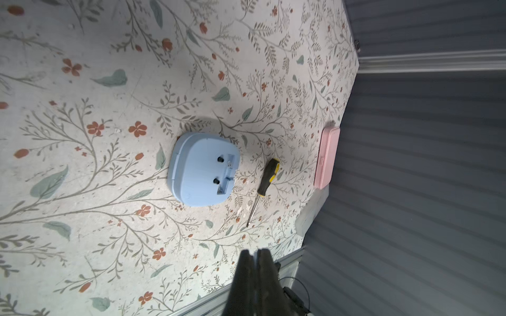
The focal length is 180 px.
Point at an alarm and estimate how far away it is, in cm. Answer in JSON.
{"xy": [202, 169], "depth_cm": 22.3}
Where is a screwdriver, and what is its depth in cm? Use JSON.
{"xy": [267, 175], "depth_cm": 37.6}
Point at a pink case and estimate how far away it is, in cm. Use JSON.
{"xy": [327, 157], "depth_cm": 57.6}
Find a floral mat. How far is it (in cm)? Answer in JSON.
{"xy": [82, 82], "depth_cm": 15.5}
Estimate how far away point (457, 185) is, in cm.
49.5
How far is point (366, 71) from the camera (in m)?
0.685
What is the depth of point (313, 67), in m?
0.429
